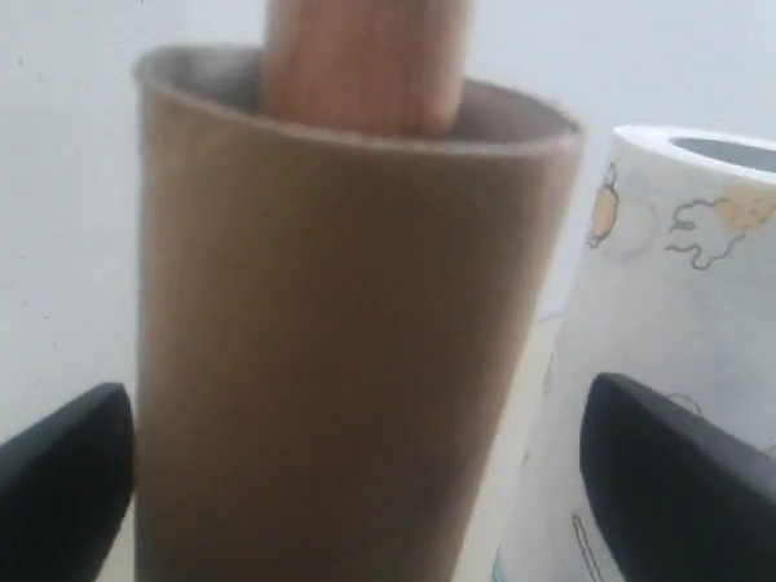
The paper towel roll @ (666, 374): how far in front of the fingers, along the direction the hand points? -> 54 mm
Is the paper towel roll @ (666, 374) located at the right of the gripper, in this picture? Reply YES or NO. -> YES
